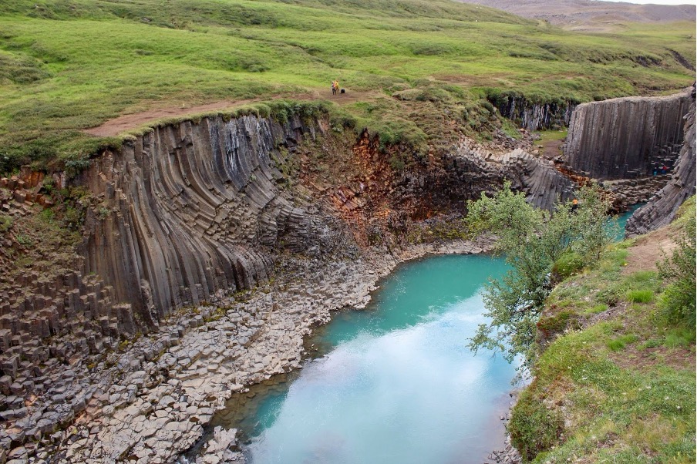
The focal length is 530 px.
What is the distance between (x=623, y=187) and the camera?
42.8 meters

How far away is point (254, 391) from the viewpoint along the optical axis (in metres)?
21.3

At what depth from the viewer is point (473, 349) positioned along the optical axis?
775 inches

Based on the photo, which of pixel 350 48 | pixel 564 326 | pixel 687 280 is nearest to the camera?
pixel 687 280

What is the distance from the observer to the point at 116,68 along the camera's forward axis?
3778cm

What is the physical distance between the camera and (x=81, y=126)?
85.0 ft

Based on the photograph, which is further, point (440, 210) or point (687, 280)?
point (440, 210)

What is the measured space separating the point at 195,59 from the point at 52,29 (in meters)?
12.2

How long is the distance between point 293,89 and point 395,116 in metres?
7.94

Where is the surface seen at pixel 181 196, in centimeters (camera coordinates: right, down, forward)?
(-812, -171, 2591)

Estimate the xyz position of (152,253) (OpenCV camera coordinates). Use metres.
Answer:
(-8.54, 0.96, 23.19)

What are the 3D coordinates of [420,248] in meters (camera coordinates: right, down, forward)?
(4.83, 1.11, 35.72)

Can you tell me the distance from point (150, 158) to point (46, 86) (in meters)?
13.4

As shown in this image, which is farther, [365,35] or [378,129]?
[365,35]

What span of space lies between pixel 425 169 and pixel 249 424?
76.2 ft

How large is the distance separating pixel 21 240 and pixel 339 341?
1389 centimetres

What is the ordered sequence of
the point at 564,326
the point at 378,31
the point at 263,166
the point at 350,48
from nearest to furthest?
the point at 564,326
the point at 263,166
the point at 350,48
the point at 378,31

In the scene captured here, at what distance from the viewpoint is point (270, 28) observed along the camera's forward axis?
2402 inches

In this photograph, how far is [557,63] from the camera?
205 ft

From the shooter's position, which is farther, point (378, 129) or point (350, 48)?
point (350, 48)

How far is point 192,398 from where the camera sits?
20.2m

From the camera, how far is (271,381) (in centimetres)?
2200

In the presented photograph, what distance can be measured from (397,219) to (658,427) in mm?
26590
